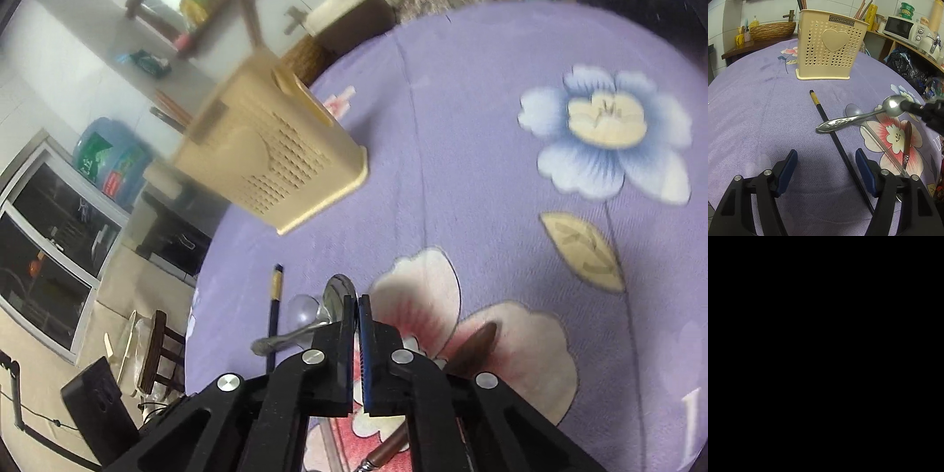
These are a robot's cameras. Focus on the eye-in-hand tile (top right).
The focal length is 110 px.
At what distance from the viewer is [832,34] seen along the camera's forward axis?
0.552 feet

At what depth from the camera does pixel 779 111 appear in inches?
6.36

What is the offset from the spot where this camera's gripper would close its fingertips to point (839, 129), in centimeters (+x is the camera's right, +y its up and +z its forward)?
(1.9, 2.3, 3.0)

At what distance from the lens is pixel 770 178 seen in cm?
6.3

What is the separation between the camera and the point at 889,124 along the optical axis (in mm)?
187

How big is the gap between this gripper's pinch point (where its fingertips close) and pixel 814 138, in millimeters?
25

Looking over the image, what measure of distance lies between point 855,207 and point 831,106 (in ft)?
0.516

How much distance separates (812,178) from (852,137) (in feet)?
0.258

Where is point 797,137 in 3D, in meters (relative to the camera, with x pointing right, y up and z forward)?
(-0.036, -0.026, 0.138)

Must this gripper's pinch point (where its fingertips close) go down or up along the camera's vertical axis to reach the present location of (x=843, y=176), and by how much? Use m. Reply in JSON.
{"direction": "down", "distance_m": 0.028}

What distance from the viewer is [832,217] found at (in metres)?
0.080

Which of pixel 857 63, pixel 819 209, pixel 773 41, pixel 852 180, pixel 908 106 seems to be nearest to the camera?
pixel 819 209

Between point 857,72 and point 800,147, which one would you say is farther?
point 857,72

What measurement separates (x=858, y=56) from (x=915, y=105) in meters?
0.426

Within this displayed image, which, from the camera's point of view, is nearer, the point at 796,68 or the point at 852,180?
the point at 852,180

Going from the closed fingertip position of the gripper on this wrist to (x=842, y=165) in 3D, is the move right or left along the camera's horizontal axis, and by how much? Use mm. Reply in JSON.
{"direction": "right", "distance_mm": 19}

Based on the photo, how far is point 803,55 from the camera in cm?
19.2

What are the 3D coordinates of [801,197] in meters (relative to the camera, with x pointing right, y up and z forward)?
(-0.025, -0.081, 0.091)

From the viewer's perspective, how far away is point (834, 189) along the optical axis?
0.338 feet

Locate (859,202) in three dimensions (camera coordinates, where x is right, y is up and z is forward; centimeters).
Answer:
(3.8, -9.4, 9.5)

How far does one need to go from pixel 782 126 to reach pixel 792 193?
8.8 centimetres

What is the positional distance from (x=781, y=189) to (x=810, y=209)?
0.051 m

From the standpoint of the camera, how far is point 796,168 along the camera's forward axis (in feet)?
0.369

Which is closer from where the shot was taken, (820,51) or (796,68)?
(820,51)

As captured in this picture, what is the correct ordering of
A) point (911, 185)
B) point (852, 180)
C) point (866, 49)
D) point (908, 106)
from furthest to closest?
point (866, 49) → point (908, 106) → point (852, 180) → point (911, 185)

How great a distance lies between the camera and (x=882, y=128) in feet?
0.581

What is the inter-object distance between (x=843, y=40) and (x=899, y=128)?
20.7 centimetres
